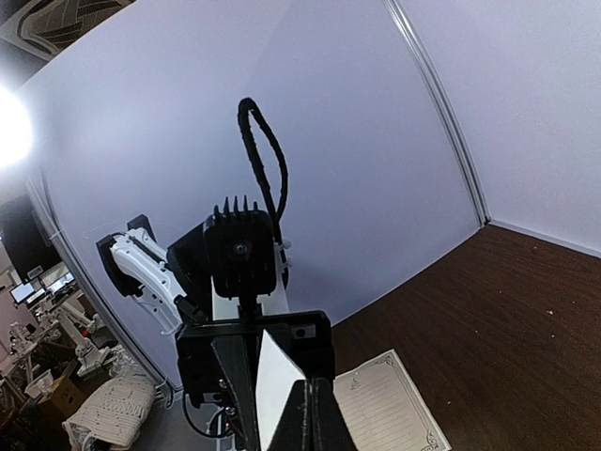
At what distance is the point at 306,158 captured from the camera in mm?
714

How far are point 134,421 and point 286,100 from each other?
85.6 centimetres

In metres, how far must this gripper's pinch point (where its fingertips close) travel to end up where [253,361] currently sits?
0.08

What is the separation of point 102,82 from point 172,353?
69.0 cm

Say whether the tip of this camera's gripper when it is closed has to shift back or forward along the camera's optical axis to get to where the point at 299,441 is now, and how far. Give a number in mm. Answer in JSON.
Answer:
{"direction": "back", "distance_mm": 32}

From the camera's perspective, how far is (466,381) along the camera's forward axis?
411 mm

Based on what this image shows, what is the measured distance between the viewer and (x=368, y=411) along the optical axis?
455 mm

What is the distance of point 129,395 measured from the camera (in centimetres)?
67.0

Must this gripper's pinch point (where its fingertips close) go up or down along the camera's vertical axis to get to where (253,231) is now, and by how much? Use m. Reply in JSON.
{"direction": "up", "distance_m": 0.050}

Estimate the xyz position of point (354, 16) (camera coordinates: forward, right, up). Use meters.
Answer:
(0.672, 0.124, 0.515)

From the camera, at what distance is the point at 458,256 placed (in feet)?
2.39

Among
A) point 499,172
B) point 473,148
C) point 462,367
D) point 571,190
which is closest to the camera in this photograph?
point 462,367

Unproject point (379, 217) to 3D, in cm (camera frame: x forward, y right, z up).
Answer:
(77.8, 18.7, 1.5)

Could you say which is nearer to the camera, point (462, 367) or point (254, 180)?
point (462, 367)

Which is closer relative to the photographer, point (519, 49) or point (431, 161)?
point (519, 49)

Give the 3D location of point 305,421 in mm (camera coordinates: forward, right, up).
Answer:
(68, 0, -49)

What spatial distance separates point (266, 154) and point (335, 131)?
17.0 cm

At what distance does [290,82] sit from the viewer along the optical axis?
0.68 metres

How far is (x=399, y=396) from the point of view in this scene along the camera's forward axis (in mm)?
454

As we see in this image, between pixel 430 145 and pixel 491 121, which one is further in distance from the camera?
pixel 430 145

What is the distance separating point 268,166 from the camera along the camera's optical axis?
69.9cm

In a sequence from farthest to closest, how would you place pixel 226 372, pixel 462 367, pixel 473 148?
pixel 473 148 > pixel 462 367 > pixel 226 372

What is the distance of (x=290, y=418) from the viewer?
69 mm

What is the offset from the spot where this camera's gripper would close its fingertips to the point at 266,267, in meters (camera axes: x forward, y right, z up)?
(0.080, -0.023, 0.031)

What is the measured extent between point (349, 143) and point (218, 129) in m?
0.30

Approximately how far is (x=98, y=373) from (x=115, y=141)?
105.8 cm

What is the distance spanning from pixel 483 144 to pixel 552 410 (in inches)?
24.56
